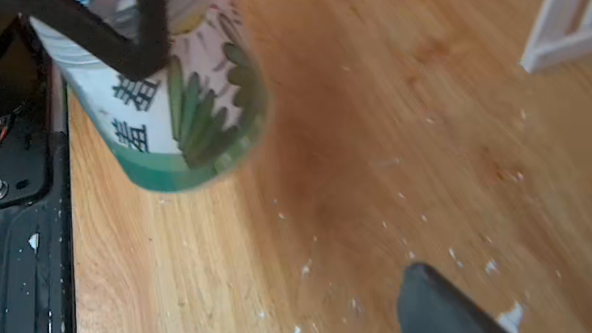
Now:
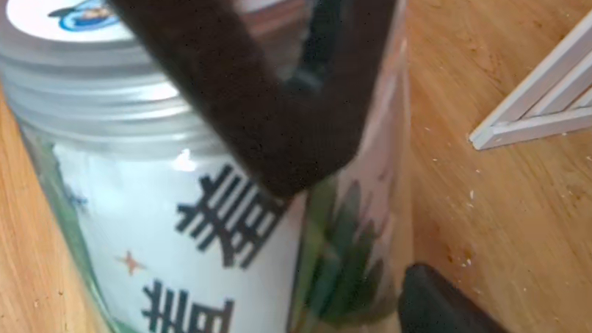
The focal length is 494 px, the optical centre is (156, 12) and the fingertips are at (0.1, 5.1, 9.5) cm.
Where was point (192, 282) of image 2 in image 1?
[138, 118]
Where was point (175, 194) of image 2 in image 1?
[110, 83]
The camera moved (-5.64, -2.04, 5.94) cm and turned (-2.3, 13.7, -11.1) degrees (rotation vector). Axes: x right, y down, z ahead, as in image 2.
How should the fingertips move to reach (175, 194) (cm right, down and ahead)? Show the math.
Same point in image 1: (110, 83)
Lens distortion: small
With the camera's turn undone = (110, 83) rotated by (2.3, -13.7, 11.1) degrees = (-25, 44)
Parallax in x = -25 − 175 = -200 px
Pixels from centre = -25 − 156 = -181 px
Depth = (focal length × move right − pixels from centre × move ahead) ÷ parallax = (494 × (-5.64) − (-181) × 5.94) ÷ (-200) = (-2786.16 − (-1075.14)) ÷ (-200) = -1711.02 ÷ (-200) = 8.6 cm
Right of the camera ≈ 0.3 cm
Down from the camera ≈ 2.9 cm
From the fingertips = (right, down, depth) − fingertips = (0.3, 2.9, 8.6) − (0.1, 5.1, 9.5) = (0.2, -2.2, -0.9) cm
Between the fingers? no
